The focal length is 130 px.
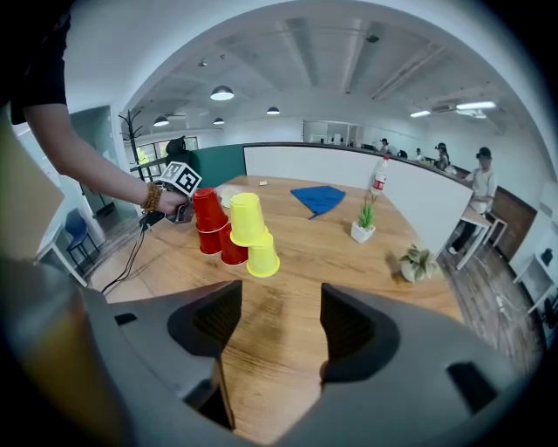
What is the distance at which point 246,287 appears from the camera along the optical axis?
238mm

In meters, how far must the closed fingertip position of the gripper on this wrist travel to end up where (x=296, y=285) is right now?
0.160

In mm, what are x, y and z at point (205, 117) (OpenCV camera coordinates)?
(-3177, -4340, 4226)

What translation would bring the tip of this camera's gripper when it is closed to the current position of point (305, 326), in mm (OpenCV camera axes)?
(47, 118, 73)

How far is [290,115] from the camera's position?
4.383 meters

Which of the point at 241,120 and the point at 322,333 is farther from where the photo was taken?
the point at 241,120

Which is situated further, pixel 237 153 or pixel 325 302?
pixel 237 153

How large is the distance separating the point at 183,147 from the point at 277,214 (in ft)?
4.077

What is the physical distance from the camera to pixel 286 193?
640 millimetres

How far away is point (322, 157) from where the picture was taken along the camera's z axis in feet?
2.376

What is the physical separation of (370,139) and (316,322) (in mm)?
5949

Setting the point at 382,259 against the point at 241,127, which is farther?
the point at 241,127

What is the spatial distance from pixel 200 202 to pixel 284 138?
228.80 inches

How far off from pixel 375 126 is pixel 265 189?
18.518 ft

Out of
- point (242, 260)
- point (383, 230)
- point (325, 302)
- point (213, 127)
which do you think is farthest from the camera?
point (213, 127)

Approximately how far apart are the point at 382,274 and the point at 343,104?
5865 millimetres

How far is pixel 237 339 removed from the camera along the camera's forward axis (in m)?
0.159

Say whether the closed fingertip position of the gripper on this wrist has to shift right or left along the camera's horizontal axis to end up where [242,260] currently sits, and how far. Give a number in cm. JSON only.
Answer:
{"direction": "left", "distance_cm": 8.0}

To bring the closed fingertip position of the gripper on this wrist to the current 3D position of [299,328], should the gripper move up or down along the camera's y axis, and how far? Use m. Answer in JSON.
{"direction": "down", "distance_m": 0.120}

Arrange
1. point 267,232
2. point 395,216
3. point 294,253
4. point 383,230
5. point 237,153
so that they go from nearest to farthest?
point 267,232, point 294,253, point 383,230, point 395,216, point 237,153

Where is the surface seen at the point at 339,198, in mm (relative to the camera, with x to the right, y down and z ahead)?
(272, -104, 580)

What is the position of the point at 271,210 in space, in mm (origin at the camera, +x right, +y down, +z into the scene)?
(-36, -38, 492)

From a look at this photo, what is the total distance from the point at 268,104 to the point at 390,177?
5.858 metres

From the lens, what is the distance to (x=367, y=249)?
32.2cm

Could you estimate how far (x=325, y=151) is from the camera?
0.699m

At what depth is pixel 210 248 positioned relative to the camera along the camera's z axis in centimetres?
29.6

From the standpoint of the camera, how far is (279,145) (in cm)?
76.4
